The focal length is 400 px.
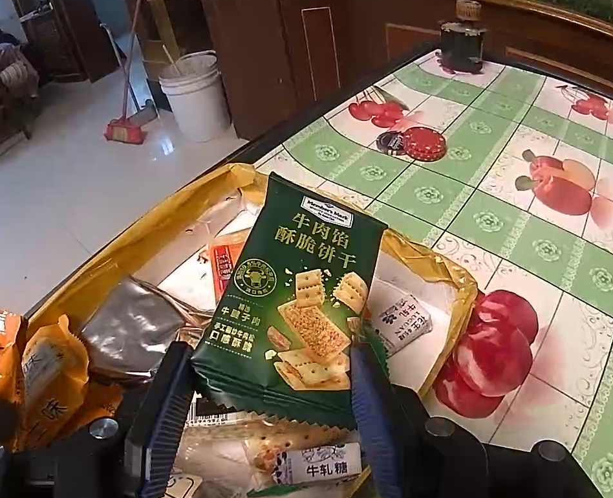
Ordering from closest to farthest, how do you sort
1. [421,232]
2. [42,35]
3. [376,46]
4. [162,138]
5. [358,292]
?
1. [358,292]
2. [421,232]
3. [376,46]
4. [162,138]
5. [42,35]

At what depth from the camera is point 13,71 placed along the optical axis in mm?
2113

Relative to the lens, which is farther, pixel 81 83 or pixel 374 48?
pixel 81 83

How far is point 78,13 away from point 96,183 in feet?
6.998

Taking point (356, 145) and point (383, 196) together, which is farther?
point (356, 145)

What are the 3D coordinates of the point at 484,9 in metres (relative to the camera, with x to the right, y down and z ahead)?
(0.521, -0.670, 0.898)

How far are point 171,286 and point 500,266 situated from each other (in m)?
0.217

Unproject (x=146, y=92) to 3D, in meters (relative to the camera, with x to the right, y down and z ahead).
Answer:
(-0.980, -0.985, 2.203)

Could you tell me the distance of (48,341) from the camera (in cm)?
16.4

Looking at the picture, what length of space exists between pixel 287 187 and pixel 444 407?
13.4 centimetres

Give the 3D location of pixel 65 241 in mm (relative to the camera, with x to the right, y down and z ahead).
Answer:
(-1020, -32, 1474)

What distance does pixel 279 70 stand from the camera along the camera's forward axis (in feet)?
4.499

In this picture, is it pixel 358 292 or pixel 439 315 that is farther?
pixel 439 315

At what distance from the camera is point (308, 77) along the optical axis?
4.504ft

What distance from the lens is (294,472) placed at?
13.5 centimetres

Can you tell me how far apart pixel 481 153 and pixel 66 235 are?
1.674 metres

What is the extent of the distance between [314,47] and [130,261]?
1.284 m

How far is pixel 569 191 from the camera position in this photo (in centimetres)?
27.9

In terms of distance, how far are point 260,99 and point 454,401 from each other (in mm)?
1537

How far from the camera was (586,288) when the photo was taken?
0.215 metres

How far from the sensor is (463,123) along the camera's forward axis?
1.177ft

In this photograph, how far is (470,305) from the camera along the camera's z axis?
0.180 meters

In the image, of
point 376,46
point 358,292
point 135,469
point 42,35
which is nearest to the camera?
point 135,469
